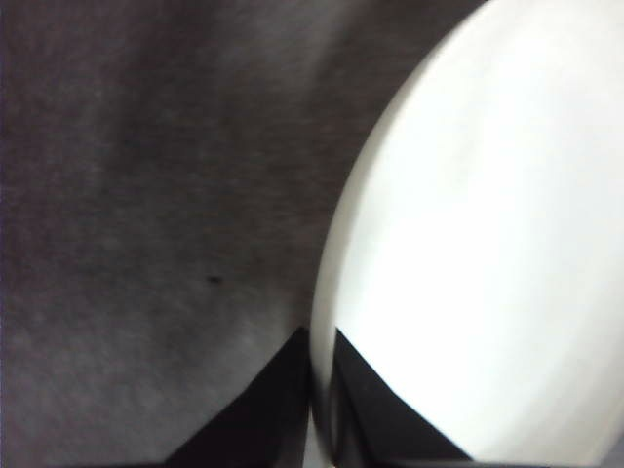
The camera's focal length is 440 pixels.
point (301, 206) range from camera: 13.9 cm
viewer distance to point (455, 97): 14.4 cm
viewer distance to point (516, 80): 15.3 cm
